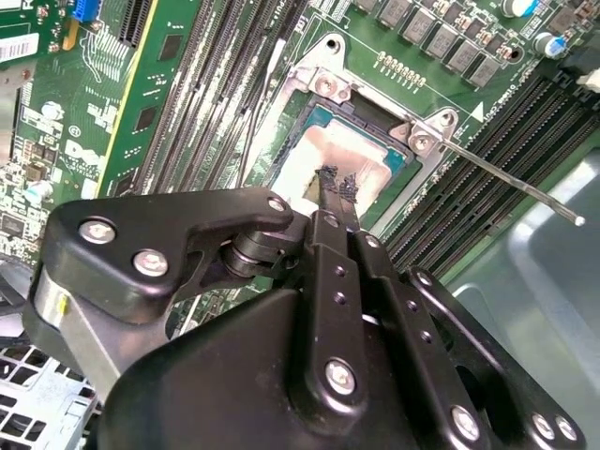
Q1. Tell me the distance from the camera to the spot at pixel (557, 346).
A1. Approximately 13.8 centimetres

Q2. How far is the spot at pixel (557, 346) located from the spot at pixel (170, 72)?
A2. Approximately 17.9 centimetres

Q3. Can you estimate how far the spot at pixel (90, 276) is from the spot at pixel (52, 261)?
A3. Approximately 0.9 centimetres

Q4. I wonder if the spot at pixel (52, 261) is further away from the camera than the spot at pixel (270, 104).
A4. No

Q5. Depth of the spot at pixel (141, 287) from the viewer?
A5. Approximately 6.5 centimetres

Q6. How much further from the lens than the spot at pixel (90, 276) is the spot at pixel (170, 72)?
A6. Approximately 7.6 centimetres

Q7. Checking: how far is the spot at pixel (19, 34) from my camera right now?
A7. Approximately 11.0 centimetres

Q8. How far from the spot at pixel (19, 34) is the spot at pixel (141, 287)?
A8. Approximately 9.9 centimetres

